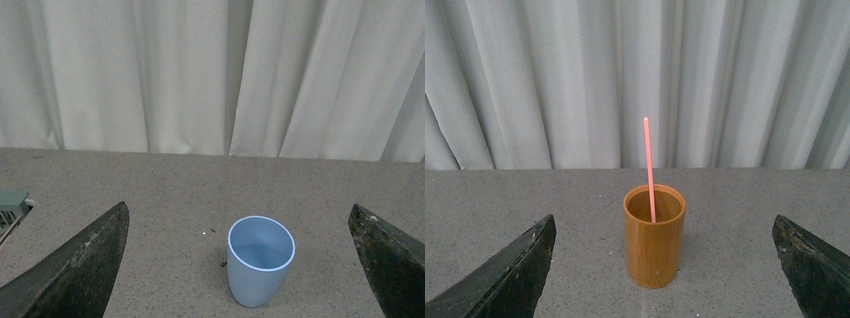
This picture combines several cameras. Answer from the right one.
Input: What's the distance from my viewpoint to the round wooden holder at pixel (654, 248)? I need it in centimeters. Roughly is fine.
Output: around 34 cm
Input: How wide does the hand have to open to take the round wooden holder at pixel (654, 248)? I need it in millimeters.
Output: around 74 mm
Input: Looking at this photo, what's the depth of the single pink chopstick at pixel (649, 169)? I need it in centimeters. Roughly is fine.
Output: around 38 cm
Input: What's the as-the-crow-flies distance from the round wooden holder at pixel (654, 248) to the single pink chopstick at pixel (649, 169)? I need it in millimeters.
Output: around 108 mm
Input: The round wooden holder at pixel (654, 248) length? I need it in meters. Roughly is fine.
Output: around 0.15 m
